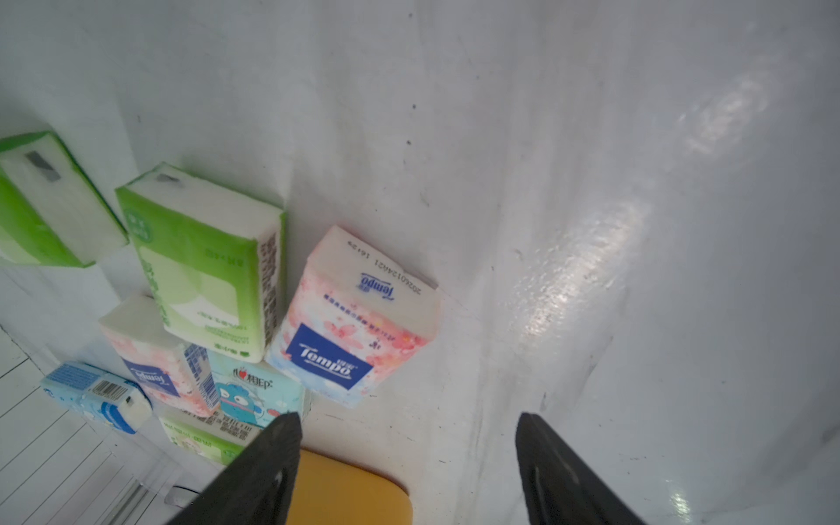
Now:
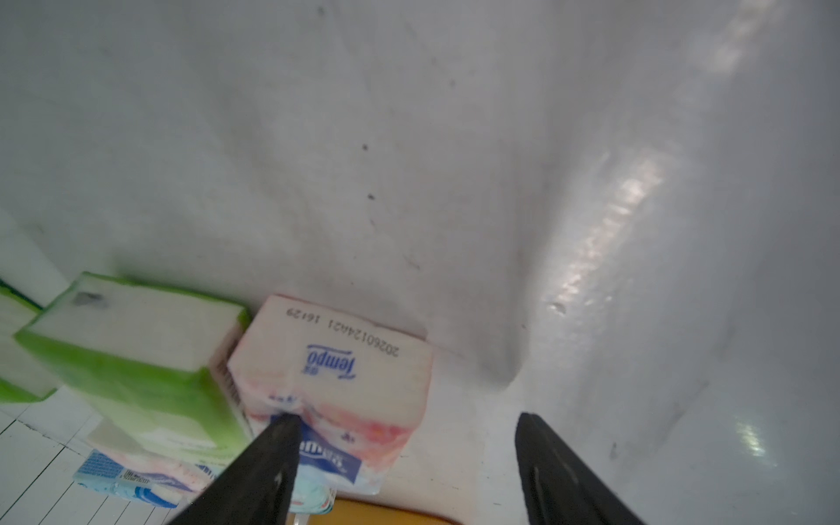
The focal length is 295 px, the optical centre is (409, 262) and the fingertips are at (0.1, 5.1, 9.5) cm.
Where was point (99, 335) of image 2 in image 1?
[178, 203]
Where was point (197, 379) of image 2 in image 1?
[248, 247]
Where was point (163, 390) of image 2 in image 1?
[222, 250]
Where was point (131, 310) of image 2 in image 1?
[201, 193]
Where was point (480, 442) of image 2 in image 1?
[441, 384]
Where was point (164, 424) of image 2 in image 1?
[205, 292]
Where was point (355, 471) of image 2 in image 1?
[359, 377]
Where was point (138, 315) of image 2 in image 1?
[206, 197]
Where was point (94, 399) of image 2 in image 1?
[154, 259]
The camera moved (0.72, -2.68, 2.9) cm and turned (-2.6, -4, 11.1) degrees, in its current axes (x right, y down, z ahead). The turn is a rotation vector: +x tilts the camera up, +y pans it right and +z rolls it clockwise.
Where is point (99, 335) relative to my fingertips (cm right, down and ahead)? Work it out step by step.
In image 1: (178, 203)
Lens distortion: small
With the camera's turn undone = (178, 203) rotated by (2.6, 4, -11.1) degrees = (200, 234)
Shift in x = 200 - 99 = 101 px
Pixels from centre = 200 - 409 = -209 px
Depth = (focal length * move right - pixels from centre * move ahead) / shift = (295 * 0.72 - (-209) * 2.9) / 101 = (212.4 - (-606.1)) / 101 = 818.5 / 101 = 8.1 cm
Right of the camera = (x - centre x) * depth / focal length = (99 - 409) * 8.1 / 295 = -8.5 cm
Down from the camera = (y - centre y) * depth / focal length = (335 - 262) * 8.1 / 295 = 2.0 cm
From the fingertips = (right, down, depth) - fingertips = (-8.5, 2.0, 8.1) - (0.1, 5.1, 9.5) = (-8.6, -3.1, -1.4) cm
If I closed now, would that point be between the fingertips? no
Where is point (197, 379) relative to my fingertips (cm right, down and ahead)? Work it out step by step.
In image 1: (248, 247)
Lens distortion: small
With the camera's turn undone = (248, 247) rotated by (2.6, 4, -11.1) degrees = (272, 263)
Shift in y = 263 - 379 = -116 px
Pixels from centre = 263 - 262 = 1 px
Depth = (focal length * move down - pixels from centre * move ahead) / shift = (295 * (-2.68) - 1 * 2.9) / (-116) = (-790.6 - 2.9) / (-116) = -793.5 / (-116) = 6.8 cm
Right of the camera ≈ -4.9 cm
Down from the camera ≈ 2.5 cm
From the fingertips = (right, down, depth) - fingertips = (-4.9, 2.5, 6.8) - (0.1, 5.1, 9.5) = (-5.0, -2.6, -2.7) cm
If I closed now, would that point be between the fingertips? no
